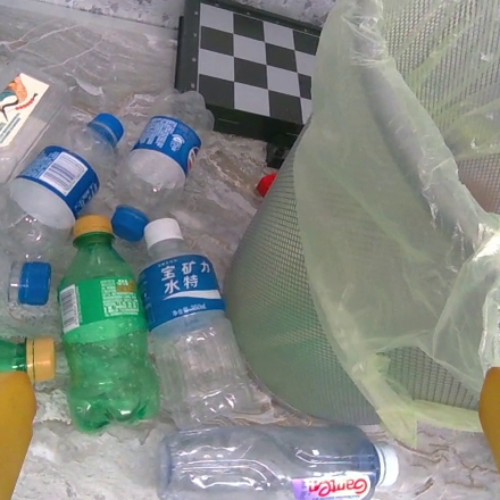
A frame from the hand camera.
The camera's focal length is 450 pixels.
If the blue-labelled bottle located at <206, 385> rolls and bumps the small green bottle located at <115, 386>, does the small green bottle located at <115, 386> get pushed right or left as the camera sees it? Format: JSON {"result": "left"}
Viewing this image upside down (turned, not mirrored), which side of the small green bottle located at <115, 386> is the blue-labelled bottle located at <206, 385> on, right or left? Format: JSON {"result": "left"}
